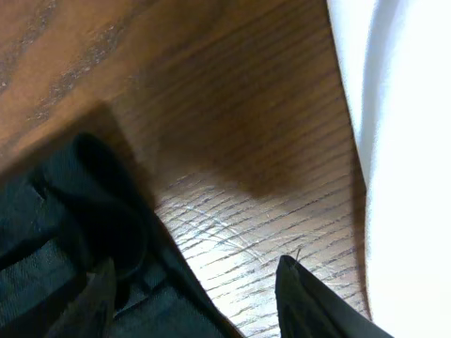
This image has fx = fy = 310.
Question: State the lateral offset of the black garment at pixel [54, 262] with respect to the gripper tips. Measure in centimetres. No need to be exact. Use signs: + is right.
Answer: -6

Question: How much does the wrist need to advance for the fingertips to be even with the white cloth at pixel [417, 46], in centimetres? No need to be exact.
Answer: 3

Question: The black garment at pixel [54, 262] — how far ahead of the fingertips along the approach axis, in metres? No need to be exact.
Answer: 0.02

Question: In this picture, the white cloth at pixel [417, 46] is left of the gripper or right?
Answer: right

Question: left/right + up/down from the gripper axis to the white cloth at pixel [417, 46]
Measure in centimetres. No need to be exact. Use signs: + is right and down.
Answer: (7, -7)

